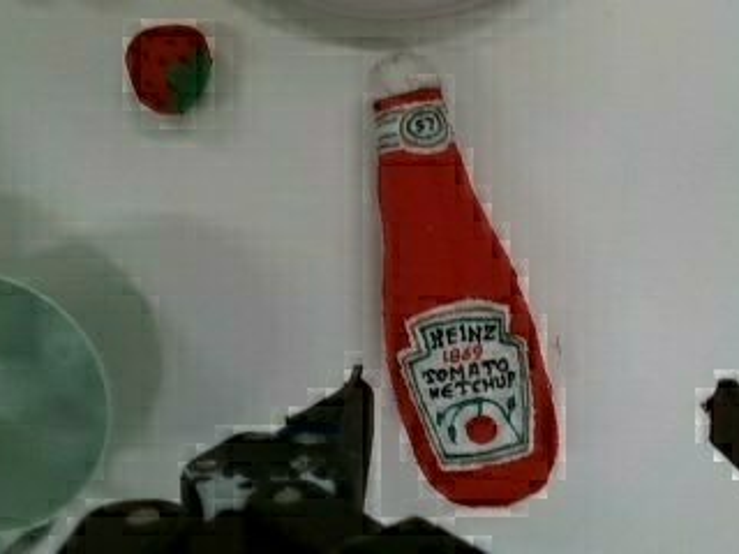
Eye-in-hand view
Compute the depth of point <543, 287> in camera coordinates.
~35 cm.
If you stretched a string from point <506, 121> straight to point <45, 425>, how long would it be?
~27 cm.
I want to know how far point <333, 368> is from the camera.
~35 cm.
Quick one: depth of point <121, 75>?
~37 cm.
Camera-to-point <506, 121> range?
~36 cm.
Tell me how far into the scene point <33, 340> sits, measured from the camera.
~35 cm.
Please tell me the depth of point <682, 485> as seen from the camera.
~33 cm.
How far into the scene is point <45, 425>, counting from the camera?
~35 cm.
